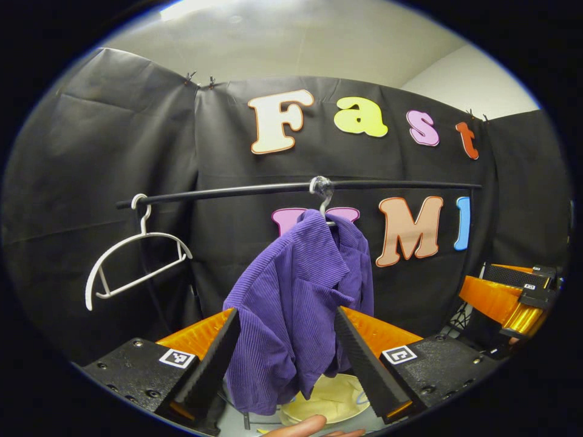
Any idea how far the purple shirt at pixel (297, 303) is from the black rail at pixel (237, 190)? I need it in inches.
9.0
How far away does the purple shirt at pixel (297, 303) sit from the point where this was shot? I need it in inches.
10.4
So how far away from us is the black rail at pixel (237, 190) in this picture? I need it in inches.
12.4
Estimate the real-world distance between the surface at (300, 103) and the surface at (279, 260). I need it in inches.
28.6
